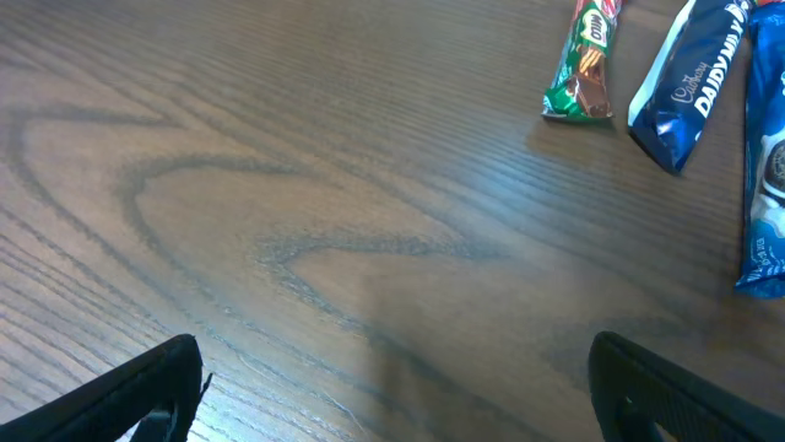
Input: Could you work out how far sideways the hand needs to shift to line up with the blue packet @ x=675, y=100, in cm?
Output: right 13.6 centimeters
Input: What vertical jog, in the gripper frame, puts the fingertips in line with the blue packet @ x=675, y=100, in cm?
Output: up 4.5 centimeters
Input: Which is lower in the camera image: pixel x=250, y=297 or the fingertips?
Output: the fingertips
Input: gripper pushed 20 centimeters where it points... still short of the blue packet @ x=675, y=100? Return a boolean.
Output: false
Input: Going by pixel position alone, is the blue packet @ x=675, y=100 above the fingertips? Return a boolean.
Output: true
